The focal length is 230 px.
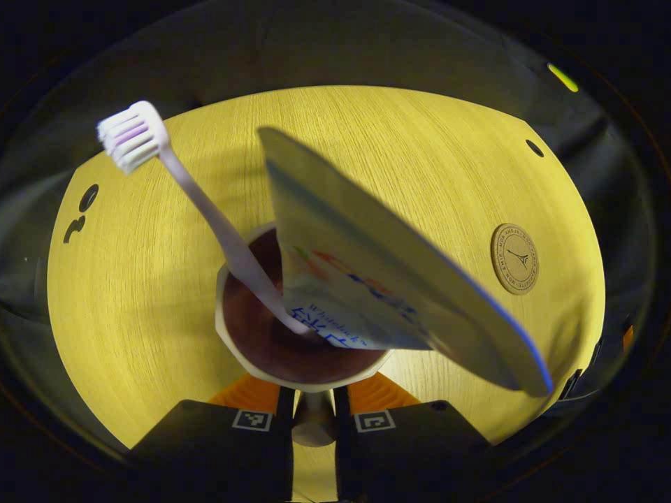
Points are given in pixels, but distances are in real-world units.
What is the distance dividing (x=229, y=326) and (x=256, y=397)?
4.0 cm

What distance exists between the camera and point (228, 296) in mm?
80

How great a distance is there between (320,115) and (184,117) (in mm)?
209

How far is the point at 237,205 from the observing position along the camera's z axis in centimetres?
18.6

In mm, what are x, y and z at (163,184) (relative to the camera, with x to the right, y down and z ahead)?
(-189, -89, 186)

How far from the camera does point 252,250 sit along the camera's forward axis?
90 millimetres

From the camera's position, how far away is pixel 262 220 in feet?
0.605

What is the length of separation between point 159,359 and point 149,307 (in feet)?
0.191

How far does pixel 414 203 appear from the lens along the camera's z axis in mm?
204

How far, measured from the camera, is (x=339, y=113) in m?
0.234

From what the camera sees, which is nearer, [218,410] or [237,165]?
[218,410]

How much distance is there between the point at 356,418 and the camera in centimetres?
6.0

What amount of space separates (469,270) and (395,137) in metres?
0.186

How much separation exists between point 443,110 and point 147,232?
0.455 m

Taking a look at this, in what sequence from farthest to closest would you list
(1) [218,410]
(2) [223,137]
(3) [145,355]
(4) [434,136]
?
1. (4) [434,136]
2. (2) [223,137]
3. (3) [145,355]
4. (1) [218,410]

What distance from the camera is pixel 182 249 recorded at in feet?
0.553

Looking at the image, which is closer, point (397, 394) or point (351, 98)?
point (397, 394)

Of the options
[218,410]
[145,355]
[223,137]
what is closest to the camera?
[218,410]

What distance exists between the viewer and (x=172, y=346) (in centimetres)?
14.2

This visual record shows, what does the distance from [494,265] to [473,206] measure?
7.6 cm

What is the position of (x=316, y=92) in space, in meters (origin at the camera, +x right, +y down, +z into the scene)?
(-0.020, -0.262, 0.246)

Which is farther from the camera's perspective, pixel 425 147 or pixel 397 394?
pixel 425 147

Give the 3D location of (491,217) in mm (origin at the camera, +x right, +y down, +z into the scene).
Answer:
(183, -45, 213)
